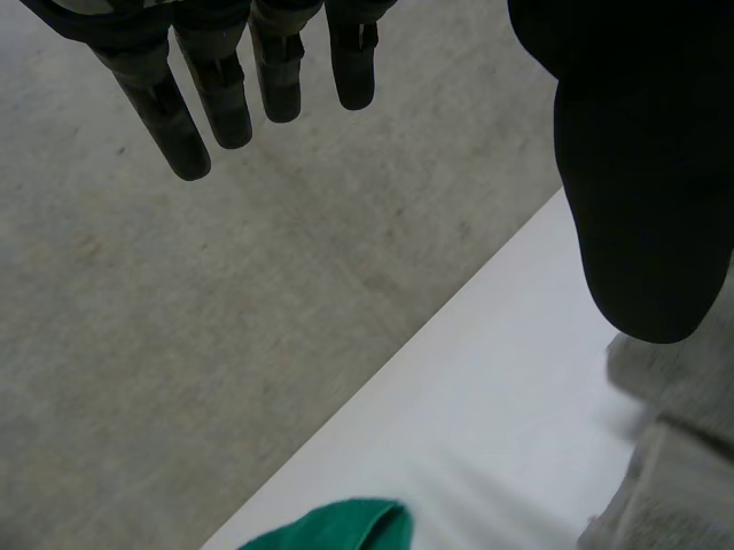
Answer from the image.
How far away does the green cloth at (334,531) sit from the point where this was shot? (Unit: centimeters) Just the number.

39.0

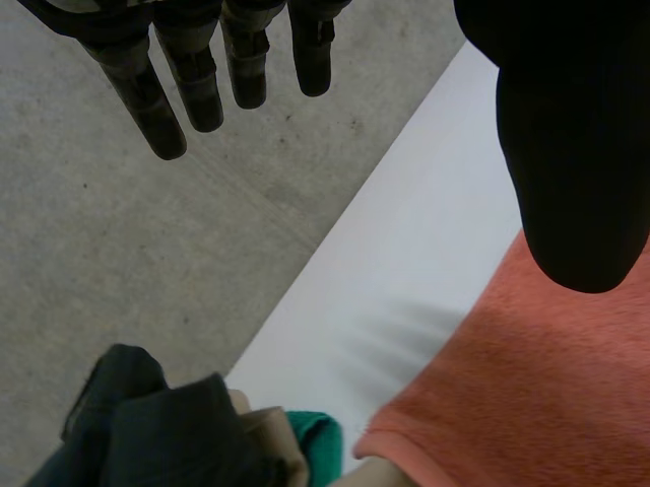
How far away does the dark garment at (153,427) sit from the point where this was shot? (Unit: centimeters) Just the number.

18.0

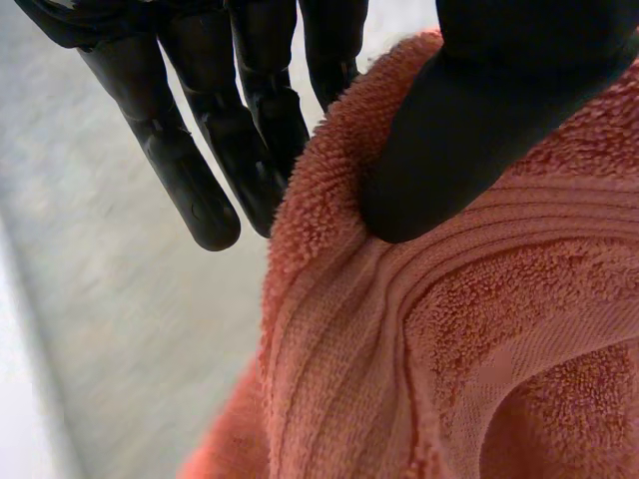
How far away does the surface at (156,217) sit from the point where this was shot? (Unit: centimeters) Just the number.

63.5

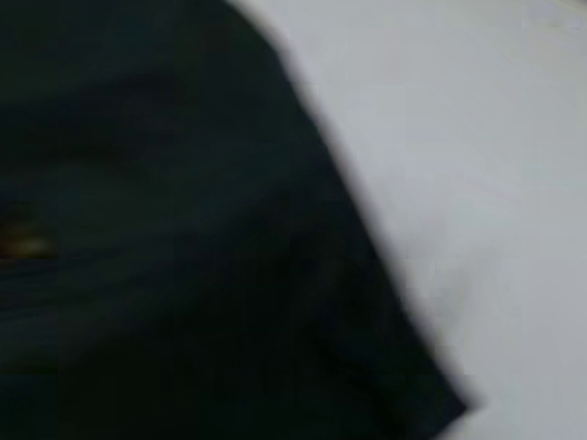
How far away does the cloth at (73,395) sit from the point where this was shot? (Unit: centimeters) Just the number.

21.4

